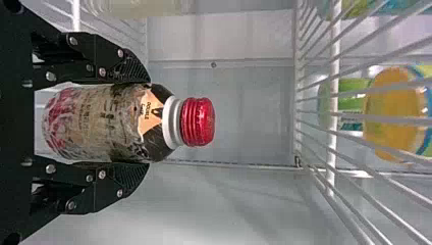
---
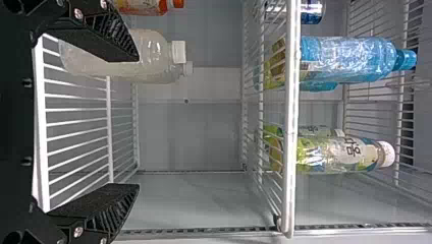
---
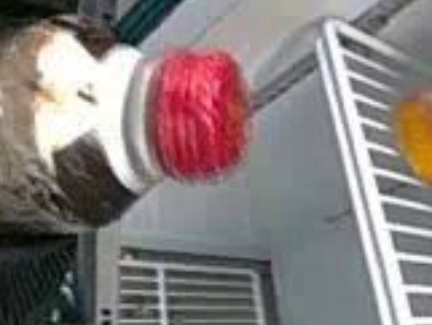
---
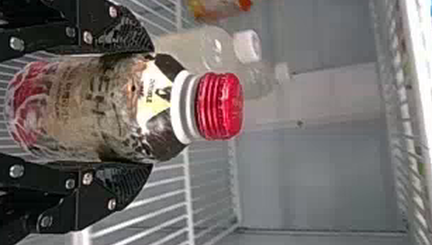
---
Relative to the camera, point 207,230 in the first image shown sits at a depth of 7.2 in.
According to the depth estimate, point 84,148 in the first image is 6.9 in from the camera.
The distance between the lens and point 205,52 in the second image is 22.7 in.
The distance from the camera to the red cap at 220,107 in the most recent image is 6.6 in.
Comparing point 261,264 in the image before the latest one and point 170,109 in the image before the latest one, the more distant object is point 261,264 in the image before the latest one.
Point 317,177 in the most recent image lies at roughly 20.7 in from the camera.
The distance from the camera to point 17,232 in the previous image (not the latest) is 7.0 in.
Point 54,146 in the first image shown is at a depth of 7.1 in.
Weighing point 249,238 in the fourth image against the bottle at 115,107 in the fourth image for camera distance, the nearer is the bottle at 115,107 in the fourth image.
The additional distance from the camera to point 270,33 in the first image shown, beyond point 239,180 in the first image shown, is 2.9 in.
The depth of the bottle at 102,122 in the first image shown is 6.5 in.
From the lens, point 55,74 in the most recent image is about 7.3 in away.
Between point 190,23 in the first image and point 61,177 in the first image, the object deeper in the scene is point 190,23 in the first image.
